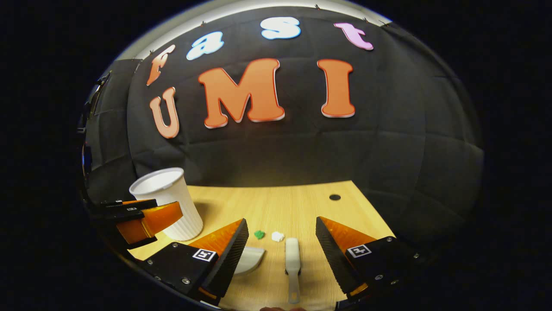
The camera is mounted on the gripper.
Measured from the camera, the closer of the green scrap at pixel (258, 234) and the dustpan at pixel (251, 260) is the dustpan.
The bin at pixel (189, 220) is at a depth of 33.1 centimeters.
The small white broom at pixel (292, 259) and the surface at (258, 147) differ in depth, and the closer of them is the small white broom at pixel (292, 259).
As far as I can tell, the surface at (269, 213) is 49.6 centimeters from the camera.
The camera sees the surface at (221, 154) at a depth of 63.4 centimeters.
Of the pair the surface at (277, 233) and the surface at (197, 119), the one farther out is the surface at (197, 119).
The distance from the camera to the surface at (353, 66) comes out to 42.2 centimeters.
